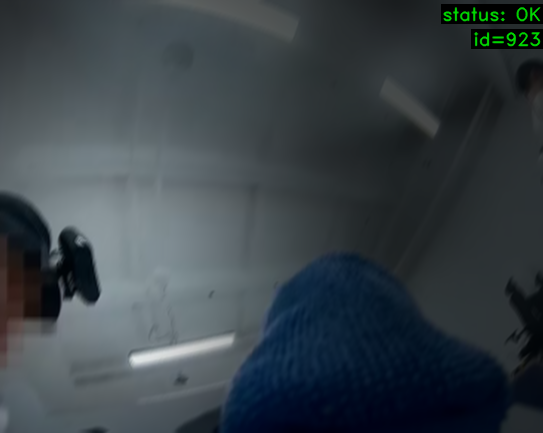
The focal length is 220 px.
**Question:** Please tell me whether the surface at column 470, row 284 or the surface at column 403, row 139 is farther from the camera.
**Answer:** surface at column 403, row 139

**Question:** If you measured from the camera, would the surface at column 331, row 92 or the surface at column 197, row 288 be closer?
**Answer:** surface at column 331, row 92

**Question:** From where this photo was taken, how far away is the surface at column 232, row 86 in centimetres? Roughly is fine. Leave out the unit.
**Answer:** 237

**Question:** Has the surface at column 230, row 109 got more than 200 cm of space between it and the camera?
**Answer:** Yes

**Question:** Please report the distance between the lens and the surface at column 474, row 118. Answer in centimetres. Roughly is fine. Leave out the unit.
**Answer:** 245

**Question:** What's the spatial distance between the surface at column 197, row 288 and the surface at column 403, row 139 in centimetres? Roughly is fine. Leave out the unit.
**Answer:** 416

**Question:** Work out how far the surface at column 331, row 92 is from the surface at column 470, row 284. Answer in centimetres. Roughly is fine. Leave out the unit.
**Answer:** 373

